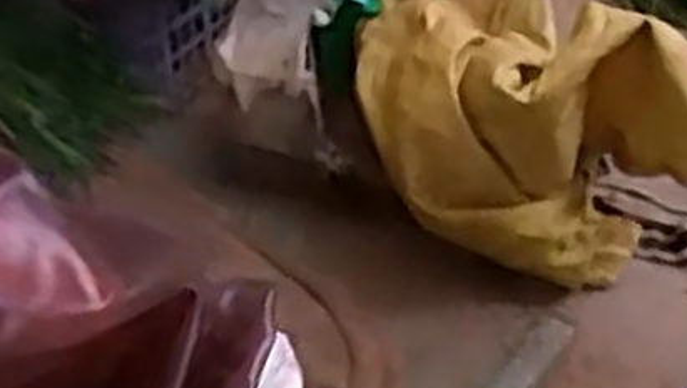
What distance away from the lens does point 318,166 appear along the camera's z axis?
4.032 feet

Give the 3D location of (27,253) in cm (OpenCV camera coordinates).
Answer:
(-10.1, 1.9, 43.3)

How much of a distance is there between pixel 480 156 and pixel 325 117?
0.210 meters

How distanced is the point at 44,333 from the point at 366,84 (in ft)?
2.697

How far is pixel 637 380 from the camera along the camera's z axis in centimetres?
108.5

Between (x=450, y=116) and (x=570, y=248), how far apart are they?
6.08 inches

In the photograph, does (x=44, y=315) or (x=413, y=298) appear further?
(x=413, y=298)

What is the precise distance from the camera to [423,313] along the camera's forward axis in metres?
1.170

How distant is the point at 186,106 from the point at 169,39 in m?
0.098

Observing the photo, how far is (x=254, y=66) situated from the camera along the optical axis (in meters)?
1.181

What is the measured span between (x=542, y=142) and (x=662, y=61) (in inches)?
4.53

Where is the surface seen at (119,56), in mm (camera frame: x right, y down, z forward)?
(-220, -136, 1322)

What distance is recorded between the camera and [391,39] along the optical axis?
47.77 inches

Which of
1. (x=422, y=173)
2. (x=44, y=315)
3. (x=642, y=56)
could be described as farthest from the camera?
(x=422, y=173)

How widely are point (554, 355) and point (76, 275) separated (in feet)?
2.382

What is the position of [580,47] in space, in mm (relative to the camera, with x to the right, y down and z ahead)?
(187, -115, 1039)

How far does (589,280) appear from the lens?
1.160 meters

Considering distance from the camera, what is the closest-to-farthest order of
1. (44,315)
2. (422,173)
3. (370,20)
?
(44,315) → (422,173) → (370,20)

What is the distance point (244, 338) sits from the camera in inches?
16.90

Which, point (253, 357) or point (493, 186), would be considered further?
point (493, 186)

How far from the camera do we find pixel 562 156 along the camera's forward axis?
3.497 ft

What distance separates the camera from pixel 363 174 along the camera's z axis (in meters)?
1.218
